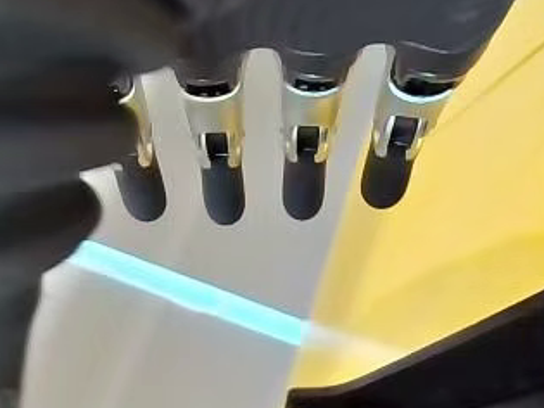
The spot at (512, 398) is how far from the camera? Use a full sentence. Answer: The depth of the spot at (512, 398) is 15.8 cm.
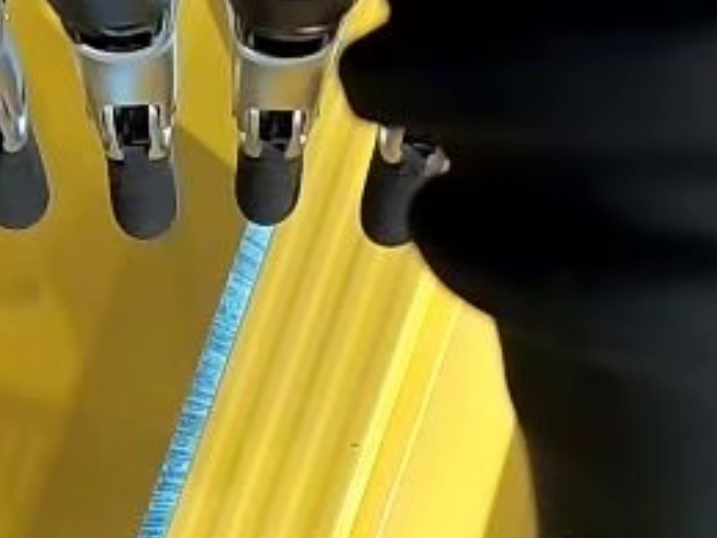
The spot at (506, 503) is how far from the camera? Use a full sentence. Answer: The depth of the spot at (506, 503) is 26.4 cm.
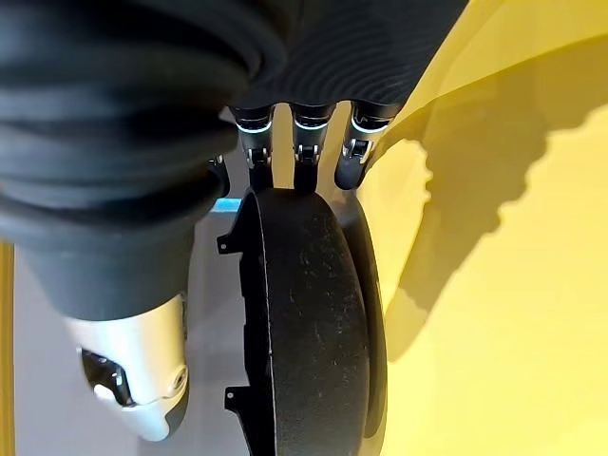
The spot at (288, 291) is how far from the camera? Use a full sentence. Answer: The depth of the spot at (288, 291) is 14.7 cm.
